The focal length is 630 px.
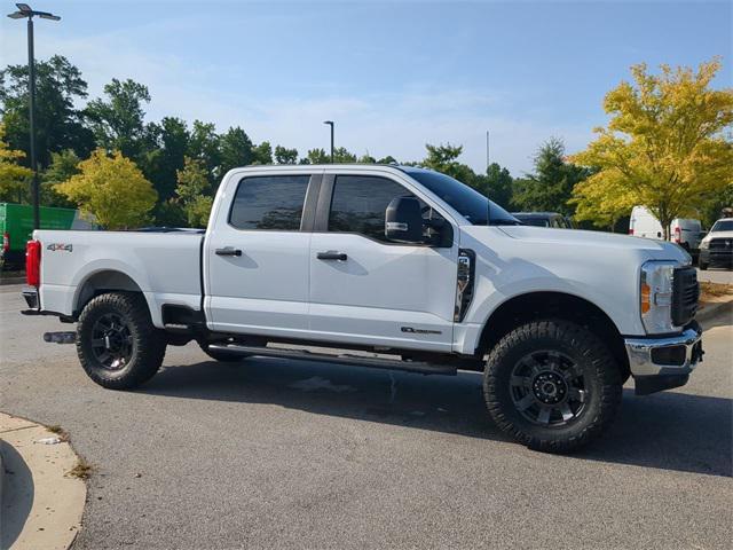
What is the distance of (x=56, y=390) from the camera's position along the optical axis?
6062 mm

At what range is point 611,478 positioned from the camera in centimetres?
403

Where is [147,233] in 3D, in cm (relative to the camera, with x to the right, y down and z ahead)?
(-210, -40, 604)

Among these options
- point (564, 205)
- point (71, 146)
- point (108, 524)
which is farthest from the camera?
point (71, 146)

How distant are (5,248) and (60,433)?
19.8 metres

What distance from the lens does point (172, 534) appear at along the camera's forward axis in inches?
126

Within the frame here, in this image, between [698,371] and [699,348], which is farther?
[698,371]

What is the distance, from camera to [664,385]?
14.0ft

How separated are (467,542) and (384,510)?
54 cm

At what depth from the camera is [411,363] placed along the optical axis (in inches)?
192

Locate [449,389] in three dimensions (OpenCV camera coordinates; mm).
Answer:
(832, 1142, 6324)

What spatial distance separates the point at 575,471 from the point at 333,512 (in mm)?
1694

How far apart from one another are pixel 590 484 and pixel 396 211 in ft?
7.19

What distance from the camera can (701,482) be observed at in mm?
3961

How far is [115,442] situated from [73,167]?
51.9 m

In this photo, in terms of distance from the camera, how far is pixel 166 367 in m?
7.21

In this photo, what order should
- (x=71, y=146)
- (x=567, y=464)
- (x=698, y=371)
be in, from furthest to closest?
(x=71, y=146)
(x=698, y=371)
(x=567, y=464)

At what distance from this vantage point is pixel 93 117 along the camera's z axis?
77.6 metres

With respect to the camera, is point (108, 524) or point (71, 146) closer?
point (108, 524)

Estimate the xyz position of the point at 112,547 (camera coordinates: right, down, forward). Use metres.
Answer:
(-1.24, 1.33, 3.09)

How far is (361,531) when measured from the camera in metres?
3.26

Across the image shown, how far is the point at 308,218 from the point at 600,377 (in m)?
2.63

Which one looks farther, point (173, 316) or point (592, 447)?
point (173, 316)
